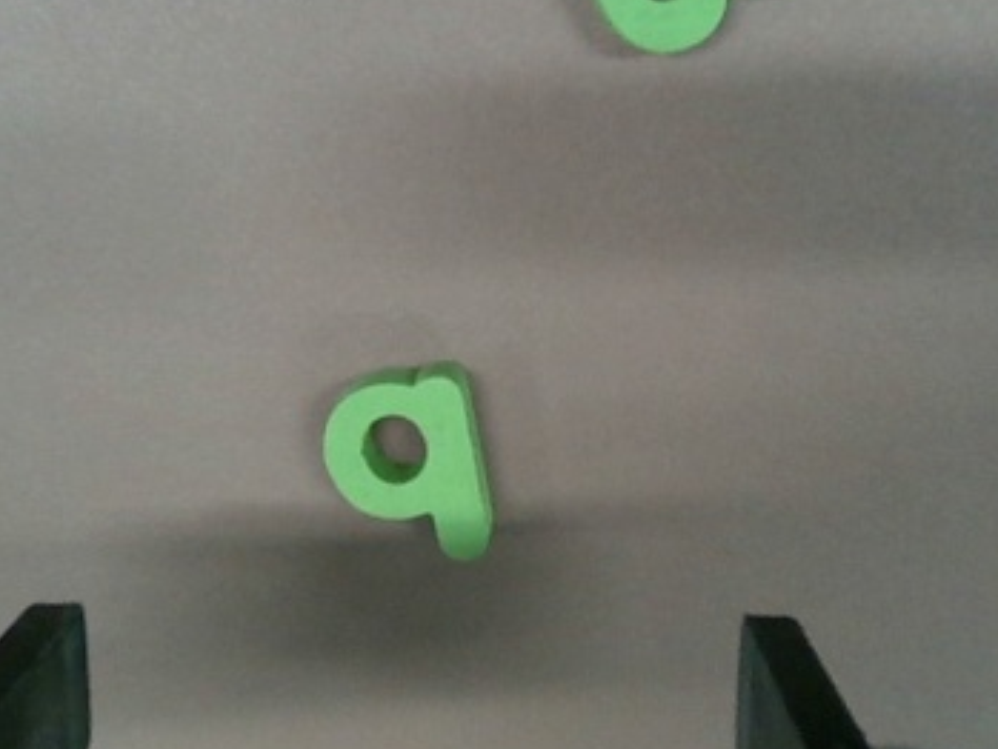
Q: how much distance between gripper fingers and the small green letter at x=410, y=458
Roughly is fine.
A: 0.04 m
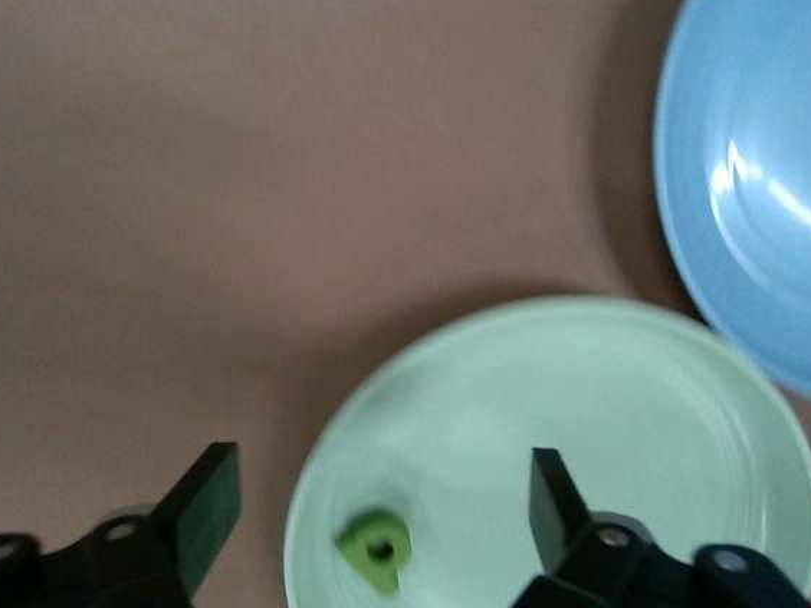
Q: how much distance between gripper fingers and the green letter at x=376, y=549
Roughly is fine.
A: 0.07 m
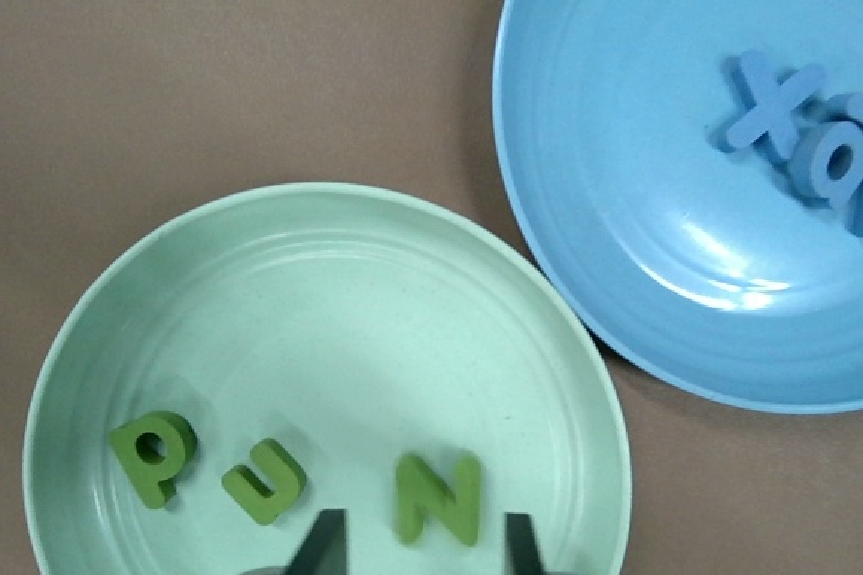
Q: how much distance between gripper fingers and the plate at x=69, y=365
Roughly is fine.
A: 0.13 m
